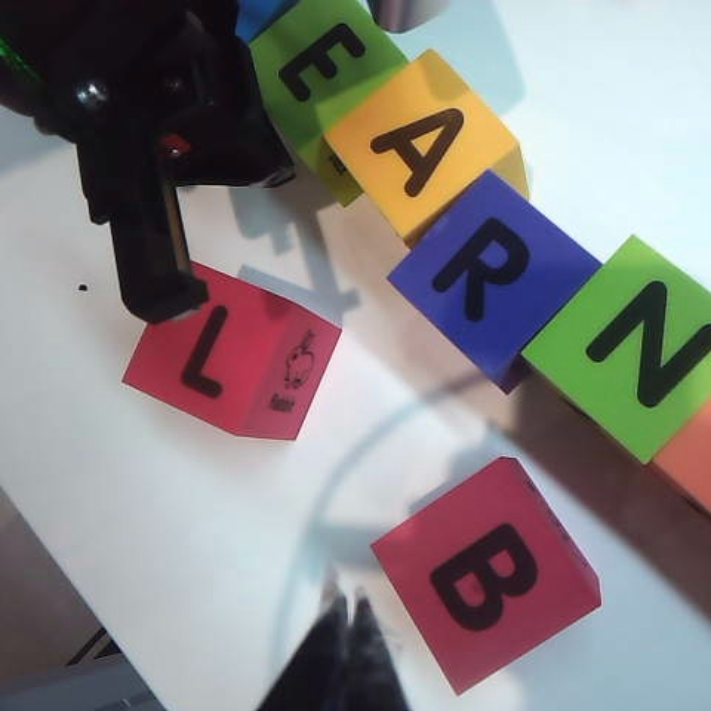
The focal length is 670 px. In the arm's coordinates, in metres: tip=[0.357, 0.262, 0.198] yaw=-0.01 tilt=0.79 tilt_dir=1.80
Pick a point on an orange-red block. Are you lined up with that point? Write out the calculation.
Orange-red block: at (240, 363)
Going straight down, the gripper lands at: (471, 553)
Gap right in the image ≈ -0.081 m
Gap up in the image ≈ 0.060 m
Image right, in the arm's axes = (cos(yaw), sin(yaw)) = (cos(-0.01), sin(-0.01)) = (1.000, -0.010)
Image up, in the arm's axes = (-sin(yaw), cos(yaw)) = (0.010, 1.000)
Move = gap right × image right + gap up × image up = -0.081 × (1.000, -0.010) + 0.060 × (0.010, 1.000) = (-0.080, 0.061) m
New position = tip + move = (0.357, 0.262) + (-0.080, 0.061) = (0.277, 0.323) m
Distance to move = √((-0.080)² + 0.061²) = 0.101 m
Lined up (within 0.02 m)? 0.101 ≥ 0.02, so no
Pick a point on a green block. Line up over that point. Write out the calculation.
Green block: at (588, 348)
Going straight down, the gripper lands at: (471, 553)
Gap right in the image ≈ 0.035 m
Gap up in the image ≈ 0.061 m
Image right, in the arm's axes = (cos(yaw), sin(yaw)) = (cos(-0.01), sin(-0.01)) = (1.000, -0.010)
Image up, in the arm's axes = (-sin(yaw), cos(yaw)) = (0.010, 1.000)
Move = gap right × image right + gap up × image up = 0.035 × (1.000, -0.010) + 0.061 × (0.010, 1.000) = (0.036, 0.061) m
New position = tip + move = (0.357, 0.262) + (0.036, 0.061) = (0.393, 0.323) m
Distance to move = √(0.036² + 0.061²) = 0.071 m
Lined up already (within 0.02 m)? 0.071 ≥ 0.02, so no
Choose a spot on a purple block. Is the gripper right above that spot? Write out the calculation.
Purple block: at (493, 270)
Going straight down, the gripper lands at: (471, 553)
Gap right in the image ≈ 0.007 m
Gap up in the image ≈ 0.088 m
Image right, in the arm's axes = (cos(yaw), sin(yaw)) = (cos(-0.01), sin(-0.01)) = (1.000, -0.010)
Image up, in the arm's axes = (-sin(yaw), cos(yaw)) = (0.010, 1.000)
Move = gap right × image right + gap up × image up = 0.007 × (1.000, -0.010) + 0.088 × (0.010, 1.000) = (0.008, 0.088) m
New position = tip + move = (0.357, 0.262) + (0.008, 0.088) = (0.365, 0.350) m
Distance to move = √(0.008² + 0.088²) = 0.088 m
Lined up (within 0.02 m)? 0.088 ≥ 0.02, so no
